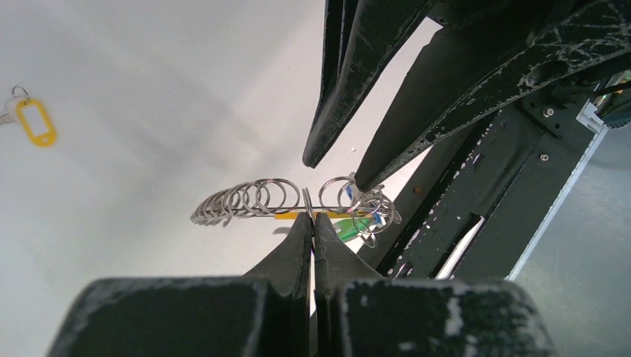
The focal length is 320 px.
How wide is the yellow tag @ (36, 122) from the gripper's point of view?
roughly 2.3cm
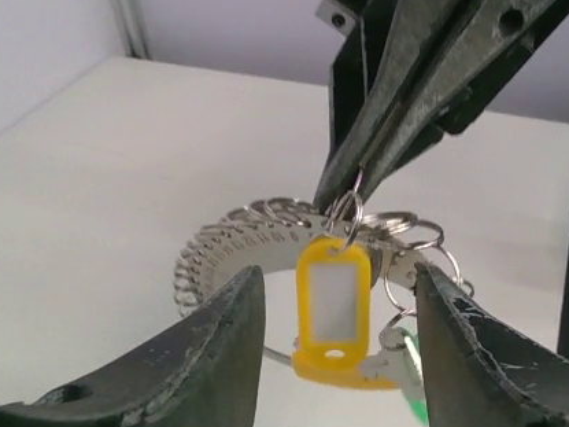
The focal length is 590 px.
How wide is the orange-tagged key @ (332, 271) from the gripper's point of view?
roughly 2.1cm
